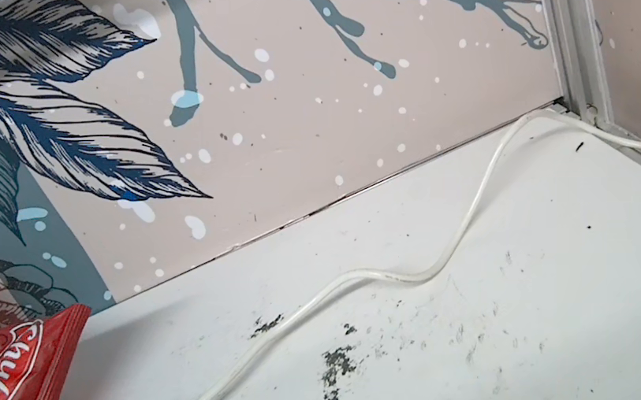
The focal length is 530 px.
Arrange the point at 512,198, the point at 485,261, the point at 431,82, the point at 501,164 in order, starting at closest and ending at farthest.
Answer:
the point at 485,261 < the point at 512,198 < the point at 501,164 < the point at 431,82

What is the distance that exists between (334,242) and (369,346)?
0.474ft

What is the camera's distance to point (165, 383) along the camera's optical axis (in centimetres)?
44.7

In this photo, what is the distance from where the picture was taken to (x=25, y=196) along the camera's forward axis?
0.60m

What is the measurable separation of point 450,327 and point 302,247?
7.96 inches

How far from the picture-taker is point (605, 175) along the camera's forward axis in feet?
1.35

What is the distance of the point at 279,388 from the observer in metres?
0.39

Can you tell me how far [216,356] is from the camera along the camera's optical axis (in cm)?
45.0

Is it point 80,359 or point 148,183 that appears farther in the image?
point 148,183

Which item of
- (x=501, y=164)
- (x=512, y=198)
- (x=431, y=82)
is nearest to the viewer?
(x=512, y=198)

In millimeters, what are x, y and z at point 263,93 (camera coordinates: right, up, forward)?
(-55, 107, 570)

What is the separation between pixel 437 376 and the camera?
33.3 cm

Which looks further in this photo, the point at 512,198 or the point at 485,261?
the point at 512,198

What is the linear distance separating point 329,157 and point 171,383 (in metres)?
0.27

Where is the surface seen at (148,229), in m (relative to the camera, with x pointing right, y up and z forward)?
(-0.180, -0.028, 0.618)

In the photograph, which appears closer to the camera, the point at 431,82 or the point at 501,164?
the point at 501,164

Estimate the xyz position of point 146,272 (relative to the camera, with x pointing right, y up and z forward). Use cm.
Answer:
(-18.7, -7.3, 63.6)

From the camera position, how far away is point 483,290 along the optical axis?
0.37 meters

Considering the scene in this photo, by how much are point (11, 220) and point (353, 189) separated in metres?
0.35

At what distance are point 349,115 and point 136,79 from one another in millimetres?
217

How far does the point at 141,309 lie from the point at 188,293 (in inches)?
1.99

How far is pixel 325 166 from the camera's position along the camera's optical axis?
604 millimetres

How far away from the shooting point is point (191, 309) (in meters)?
0.52
